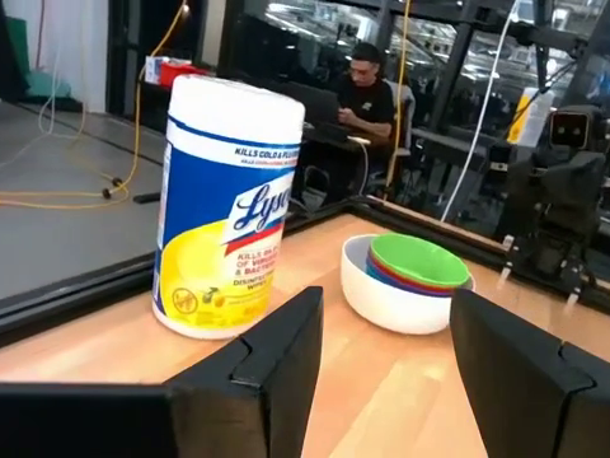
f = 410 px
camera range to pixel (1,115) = 371.5 centimeters
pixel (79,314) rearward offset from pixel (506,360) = 28.3 centimeters
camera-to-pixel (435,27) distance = 299.6 centimeters
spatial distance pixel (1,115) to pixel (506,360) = 456.2 centimeters
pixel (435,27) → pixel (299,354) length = 343.8 centimeters
